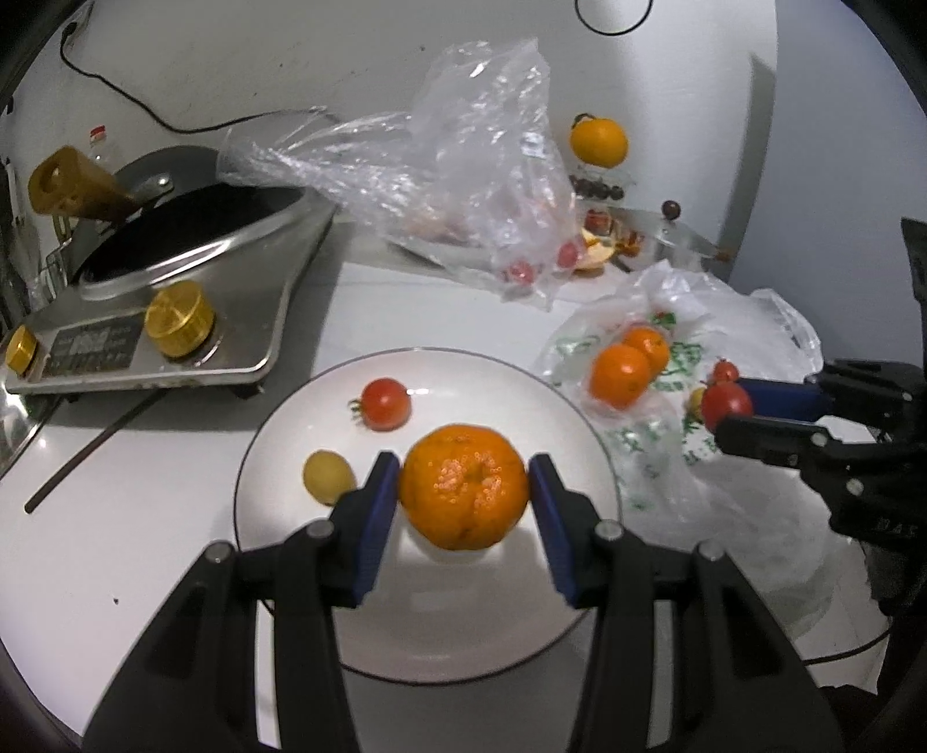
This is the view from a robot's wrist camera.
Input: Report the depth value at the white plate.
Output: 12.3 cm
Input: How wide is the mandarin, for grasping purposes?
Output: 4.2 cm
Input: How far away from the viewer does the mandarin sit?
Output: 10.3 cm
